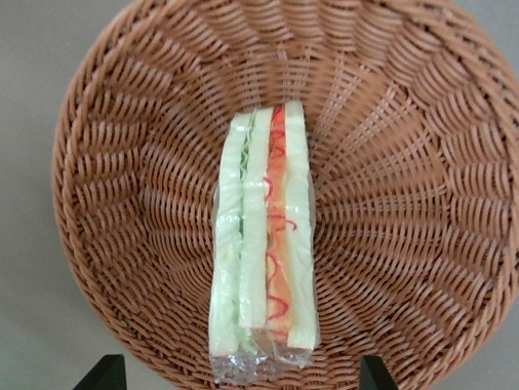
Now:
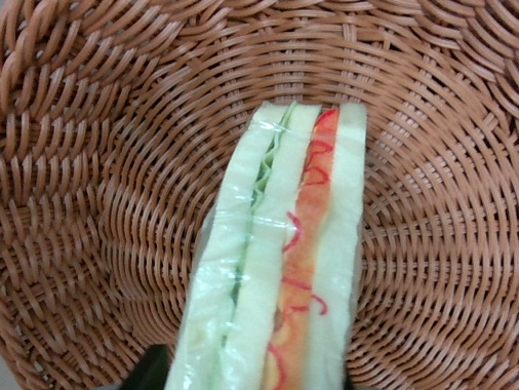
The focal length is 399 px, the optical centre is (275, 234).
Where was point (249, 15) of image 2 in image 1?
[215, 58]
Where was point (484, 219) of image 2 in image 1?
[404, 160]
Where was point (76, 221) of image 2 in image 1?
[128, 220]
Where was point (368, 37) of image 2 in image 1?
[295, 54]
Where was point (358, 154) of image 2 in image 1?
[300, 133]
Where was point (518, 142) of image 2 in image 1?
[413, 102]
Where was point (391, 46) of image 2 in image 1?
[311, 57]
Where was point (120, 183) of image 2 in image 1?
[153, 188]
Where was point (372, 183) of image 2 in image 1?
[320, 151]
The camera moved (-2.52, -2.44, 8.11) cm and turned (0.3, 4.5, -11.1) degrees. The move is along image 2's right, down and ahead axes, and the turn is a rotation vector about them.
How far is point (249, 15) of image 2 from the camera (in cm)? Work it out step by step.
In image 1: (215, 58)
Lens distortion: small
Corrected for the turn = (215, 58) rotated by (-0.3, -4.5, 11.1) degrees = (218, 47)
Disparity in y = 47 − 15 = 32 px
Pixels from centre = 47 − 234 = -187 px
Depth = (focal length × move down − pixels from centre × move ahead) / disparity = (399 × (-2.44) − (-187) × 8.11) / 32 = (-973.56 − (-1516.57)) / 32 = 543.01 / 32 = 17.0 cm
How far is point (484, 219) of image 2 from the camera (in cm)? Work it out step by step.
In image 1: (404, 160)
Lens distortion: small
Corrected for the turn = (404, 160) rotated by (-0.3, -4.5, 11.1) degrees = (382, 186)
Disparity in x = 382 − 484 = -102 px
Pixels from centre = 382 − 275 = 107 px
Depth = (focal length × move right − pixels from centre × move ahead) / disparity = (399 × (-2.52) − 107 × 8.11) / (-102) = (-1005.48 − 867.77) / (-102) = -1873.25 / (-102) = 18.4 cm
